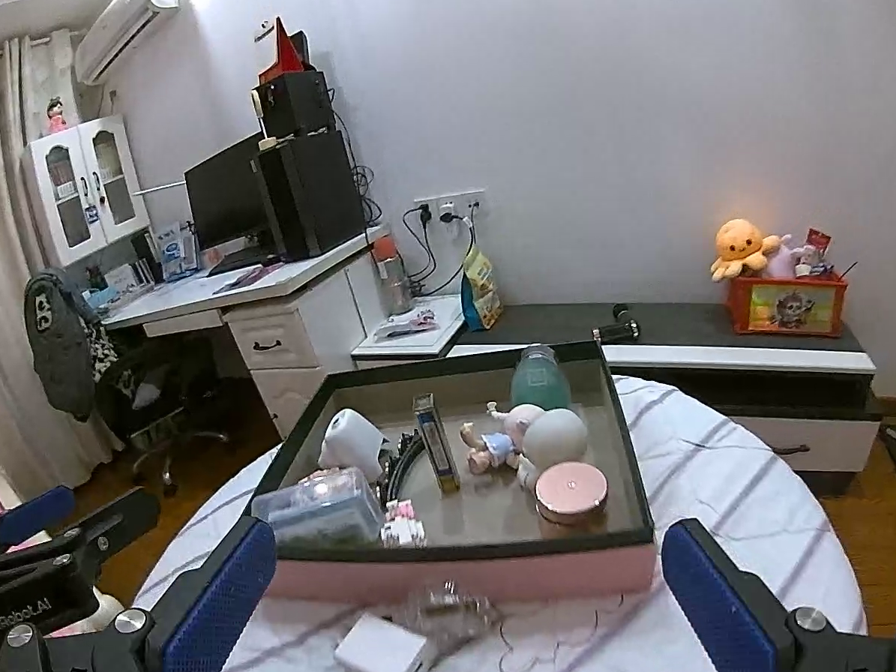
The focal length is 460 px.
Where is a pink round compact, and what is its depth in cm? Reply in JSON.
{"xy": [572, 492], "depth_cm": 26.9}
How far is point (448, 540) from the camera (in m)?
0.324
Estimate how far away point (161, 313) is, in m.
1.368
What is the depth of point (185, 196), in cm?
178.4
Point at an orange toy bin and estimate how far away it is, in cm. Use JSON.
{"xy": [764, 306], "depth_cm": 101.0}
